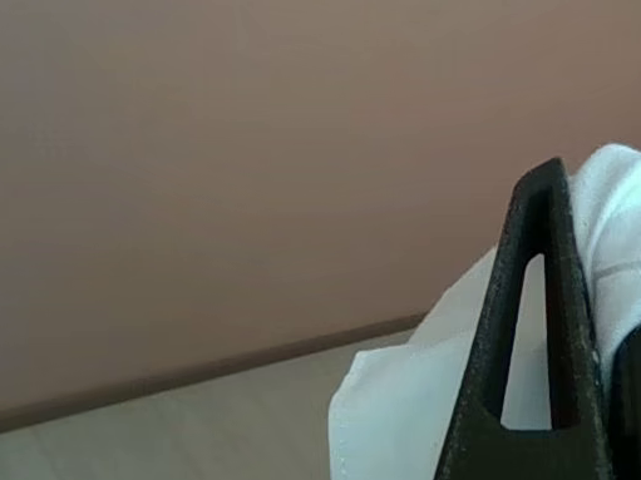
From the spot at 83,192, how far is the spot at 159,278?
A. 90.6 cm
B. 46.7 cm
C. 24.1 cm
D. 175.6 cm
C
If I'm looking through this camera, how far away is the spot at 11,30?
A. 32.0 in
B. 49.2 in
A
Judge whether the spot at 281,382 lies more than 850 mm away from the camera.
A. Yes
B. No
A
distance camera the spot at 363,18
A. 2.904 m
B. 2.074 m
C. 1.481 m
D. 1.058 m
D
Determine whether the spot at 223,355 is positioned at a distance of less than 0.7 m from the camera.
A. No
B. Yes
A
